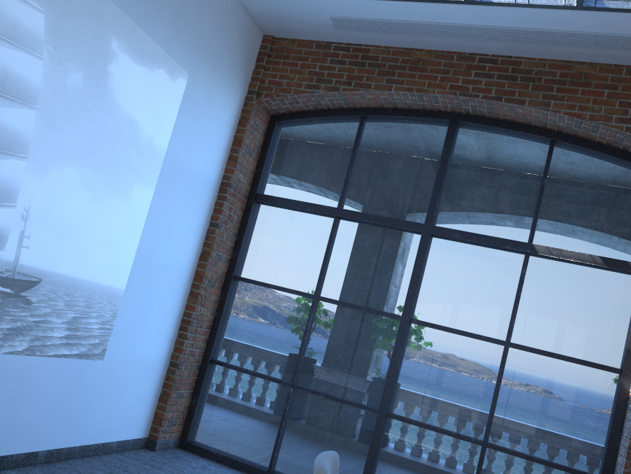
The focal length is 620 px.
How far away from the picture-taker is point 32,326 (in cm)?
394

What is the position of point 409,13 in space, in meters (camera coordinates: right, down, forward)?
(0.75, -1.77, 5.00)

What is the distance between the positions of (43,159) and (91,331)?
1.36 m

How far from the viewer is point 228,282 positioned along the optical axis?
5980mm

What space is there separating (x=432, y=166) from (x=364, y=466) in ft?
8.94

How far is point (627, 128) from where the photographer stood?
4816 millimetres

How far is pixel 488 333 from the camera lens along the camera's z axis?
522cm

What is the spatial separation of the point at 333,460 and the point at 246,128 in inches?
157

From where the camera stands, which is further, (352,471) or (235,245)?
(235,245)

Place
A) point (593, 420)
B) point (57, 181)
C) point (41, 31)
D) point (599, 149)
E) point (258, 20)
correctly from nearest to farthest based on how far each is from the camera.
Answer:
1. point (41, 31)
2. point (57, 181)
3. point (593, 420)
4. point (599, 149)
5. point (258, 20)

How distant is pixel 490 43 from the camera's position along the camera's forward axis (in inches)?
202

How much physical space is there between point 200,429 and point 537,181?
12.5 feet

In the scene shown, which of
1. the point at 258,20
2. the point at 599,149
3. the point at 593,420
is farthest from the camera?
the point at 258,20

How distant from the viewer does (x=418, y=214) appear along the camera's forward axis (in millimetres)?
5639

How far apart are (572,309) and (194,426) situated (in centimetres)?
354

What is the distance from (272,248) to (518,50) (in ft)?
9.12

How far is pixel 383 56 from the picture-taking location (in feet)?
18.4

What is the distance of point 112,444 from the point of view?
16.2ft

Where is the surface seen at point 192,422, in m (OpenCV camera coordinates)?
(-1.16, 1.75, 5.77)

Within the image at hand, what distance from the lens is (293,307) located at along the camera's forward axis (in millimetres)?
5807

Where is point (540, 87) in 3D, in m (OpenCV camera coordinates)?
(1.82, -1.21, 5.10)

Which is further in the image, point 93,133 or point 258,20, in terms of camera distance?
point 258,20

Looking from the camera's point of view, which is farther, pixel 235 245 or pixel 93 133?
pixel 235 245
